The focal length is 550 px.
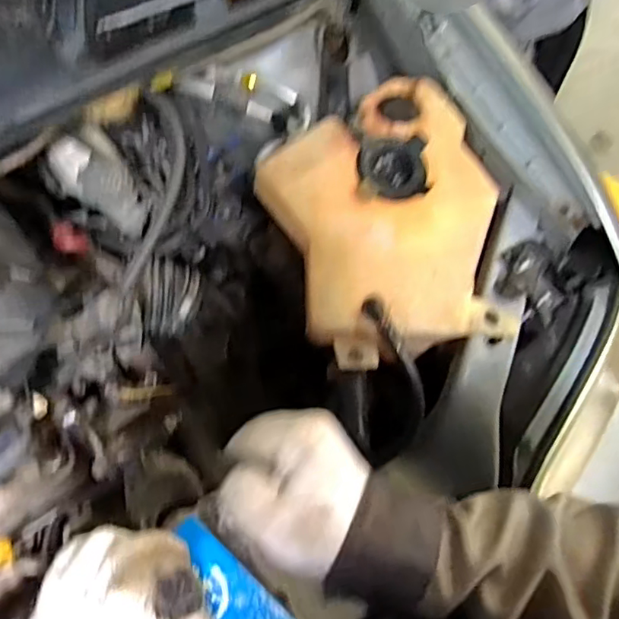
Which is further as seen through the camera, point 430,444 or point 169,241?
point 169,241

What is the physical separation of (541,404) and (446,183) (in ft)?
0.856

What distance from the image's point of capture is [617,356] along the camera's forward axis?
2.130 feet

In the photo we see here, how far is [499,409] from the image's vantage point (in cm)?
57.7

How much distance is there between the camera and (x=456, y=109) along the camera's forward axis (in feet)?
2.094

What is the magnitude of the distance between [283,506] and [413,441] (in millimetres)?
319

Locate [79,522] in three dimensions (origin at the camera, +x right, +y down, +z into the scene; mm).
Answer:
(-293, 271, 708)

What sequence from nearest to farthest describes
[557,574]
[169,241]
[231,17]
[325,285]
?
[557,574]
[325,285]
[231,17]
[169,241]

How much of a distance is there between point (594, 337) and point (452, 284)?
187mm

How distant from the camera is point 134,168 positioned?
85.0 centimetres

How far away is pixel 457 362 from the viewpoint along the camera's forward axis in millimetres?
583

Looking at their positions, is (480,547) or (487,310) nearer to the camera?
(480,547)

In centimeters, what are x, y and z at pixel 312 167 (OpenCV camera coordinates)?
(0.3, -15.2, 58.9)

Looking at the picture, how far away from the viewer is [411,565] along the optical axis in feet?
1.014

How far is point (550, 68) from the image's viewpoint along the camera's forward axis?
1.165 meters

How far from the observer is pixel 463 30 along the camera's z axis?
0.664 meters

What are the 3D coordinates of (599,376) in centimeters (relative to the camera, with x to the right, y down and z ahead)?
(33.8, 7.8, 63.0)

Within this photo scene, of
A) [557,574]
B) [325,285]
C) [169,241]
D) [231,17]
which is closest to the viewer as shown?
[557,574]

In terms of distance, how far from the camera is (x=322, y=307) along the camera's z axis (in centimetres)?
56.1

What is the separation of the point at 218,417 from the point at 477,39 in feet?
2.215

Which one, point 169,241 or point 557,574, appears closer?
point 557,574

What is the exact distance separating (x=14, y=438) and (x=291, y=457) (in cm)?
31.8

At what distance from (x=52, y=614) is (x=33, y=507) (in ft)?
1.411
